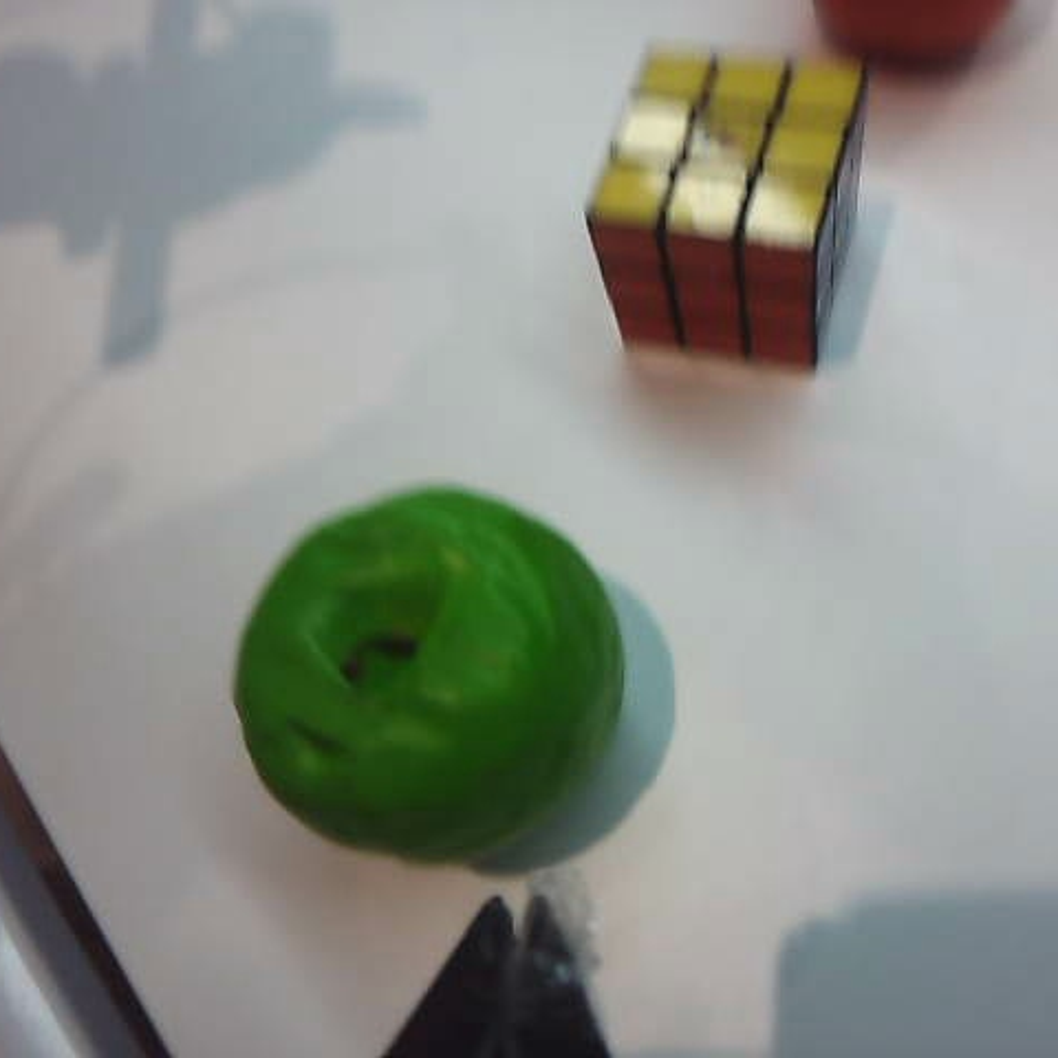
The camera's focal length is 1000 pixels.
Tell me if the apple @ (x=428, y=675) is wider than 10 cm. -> Nope.
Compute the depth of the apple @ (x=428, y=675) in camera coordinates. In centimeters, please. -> Around 18.8 cm.
